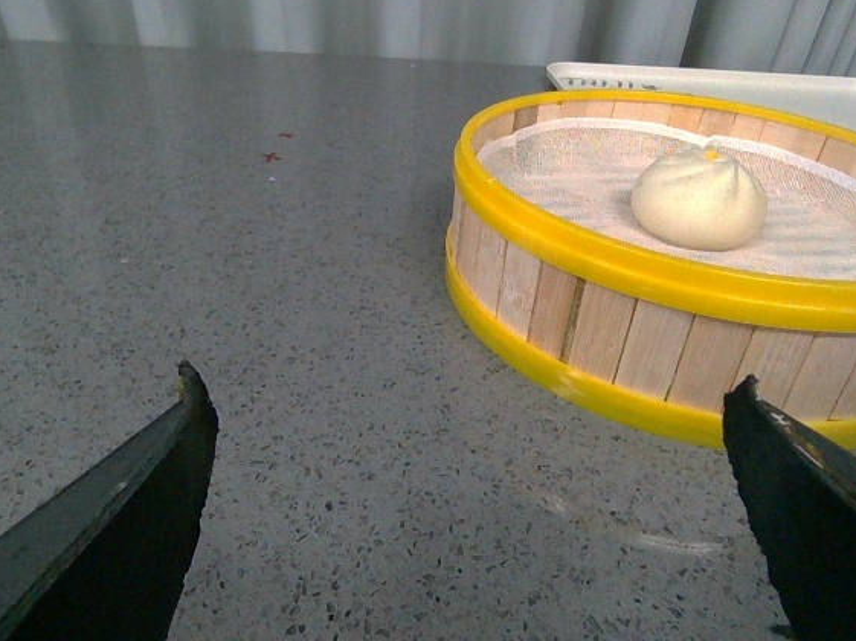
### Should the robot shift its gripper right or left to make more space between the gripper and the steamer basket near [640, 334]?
left

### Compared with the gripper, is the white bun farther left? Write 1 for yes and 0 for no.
0

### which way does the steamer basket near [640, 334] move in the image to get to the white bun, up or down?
up

